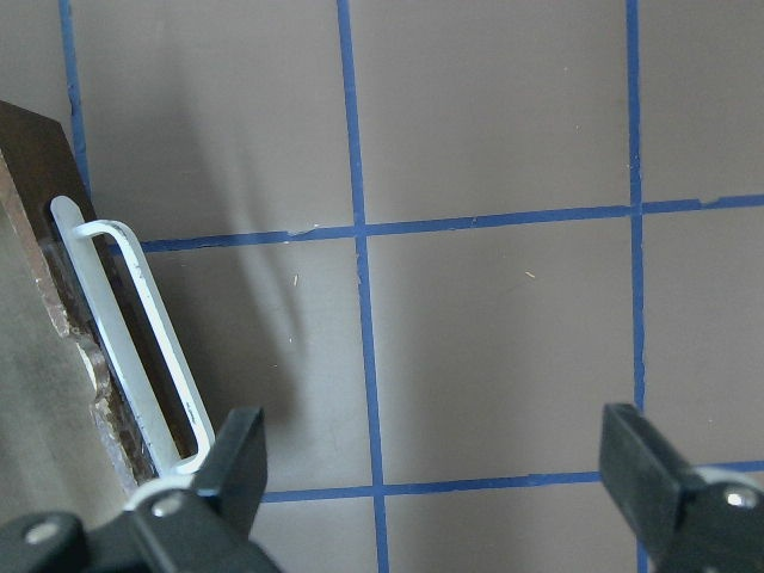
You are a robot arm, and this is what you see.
[INFO] lateral gap from the jaws to the white bar handle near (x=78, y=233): left by 20.1cm
[INFO] wrist frame vert delta from the gripper's centerline to the white bar handle: up by 3.2cm
[INFO] tool tip to the white bar handle along axis: 17.8cm
